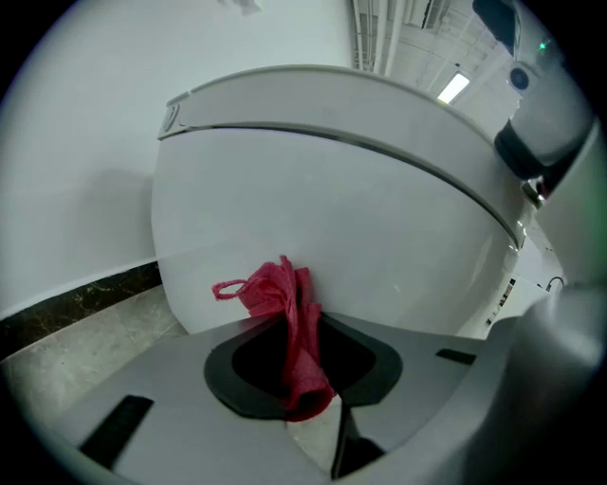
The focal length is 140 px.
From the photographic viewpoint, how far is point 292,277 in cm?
10.1

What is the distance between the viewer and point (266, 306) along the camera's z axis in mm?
107

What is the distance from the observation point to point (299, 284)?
0.10m

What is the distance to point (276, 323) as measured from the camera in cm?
8.4

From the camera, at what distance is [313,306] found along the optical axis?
9.7 cm

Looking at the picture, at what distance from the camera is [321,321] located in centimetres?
8.9

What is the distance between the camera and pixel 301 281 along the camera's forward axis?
0.10 m

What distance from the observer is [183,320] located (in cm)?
26.5

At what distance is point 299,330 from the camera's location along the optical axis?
3.46 inches
